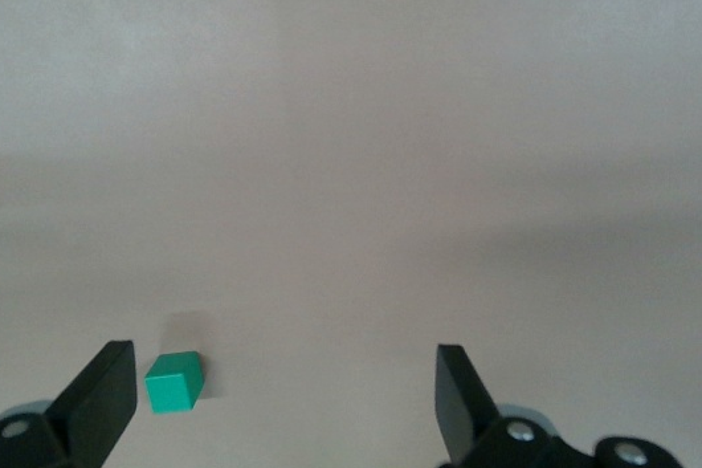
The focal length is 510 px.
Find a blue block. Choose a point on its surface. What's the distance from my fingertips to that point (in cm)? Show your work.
Where the fingertips would meet: at (291, 357), depth ~ 16.4 cm
Blue block: at (172, 379), depth ~ 58.2 cm
Ahead = object depth - fingertip depth = 58.2 - 16.4 = 41.8 cm
Right of the fingertips ~ -16.3 cm
Down from the fingertips ~ 17.9 cm
Straight-line distance = sqrt(ahead**2 + right**2 + down**2) = sqrt(41.8**2 + (-16.3)**2 + 17.9**2) = 48.3 cm
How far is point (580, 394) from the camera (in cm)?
61.5
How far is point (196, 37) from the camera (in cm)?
55.9
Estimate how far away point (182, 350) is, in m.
0.630
